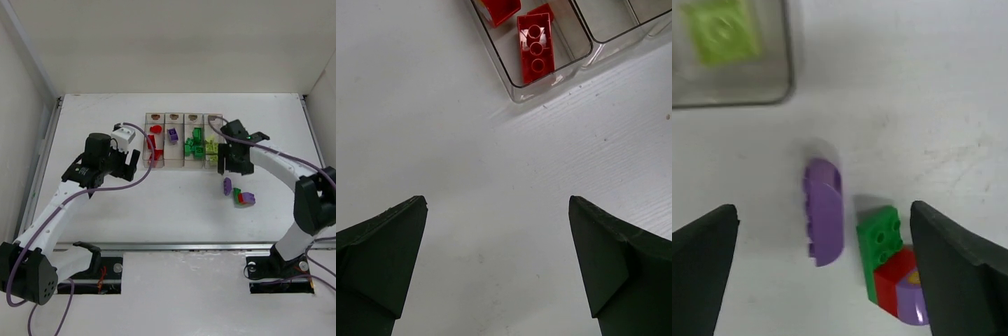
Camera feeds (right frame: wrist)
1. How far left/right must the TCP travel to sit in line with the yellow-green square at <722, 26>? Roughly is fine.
0.05 metres to the left
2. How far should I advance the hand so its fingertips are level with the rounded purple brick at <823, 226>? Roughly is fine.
0.03 metres
